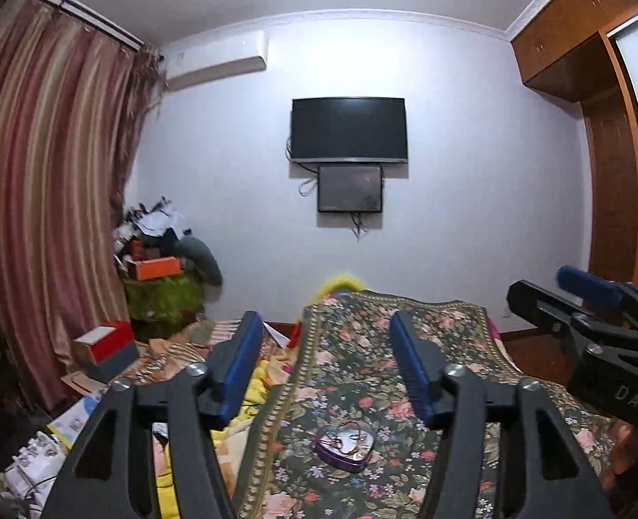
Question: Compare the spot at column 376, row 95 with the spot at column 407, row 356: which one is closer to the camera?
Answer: That's the spot at column 407, row 356.

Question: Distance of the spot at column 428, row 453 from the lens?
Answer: 35cm or so.

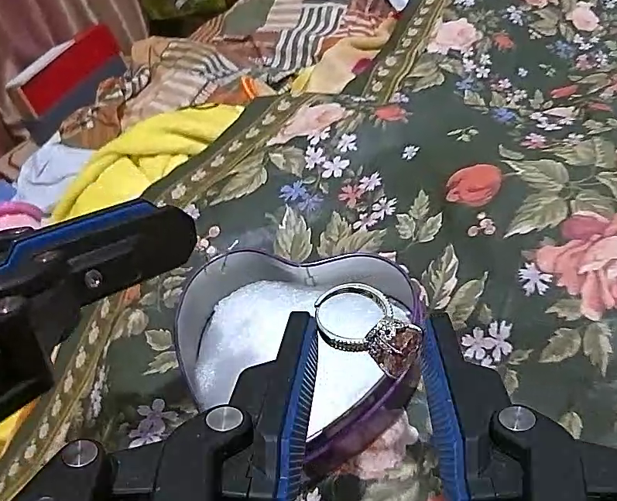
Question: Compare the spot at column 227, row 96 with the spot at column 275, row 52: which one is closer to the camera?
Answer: That's the spot at column 227, row 96.

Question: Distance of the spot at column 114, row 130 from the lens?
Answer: 71cm or so.

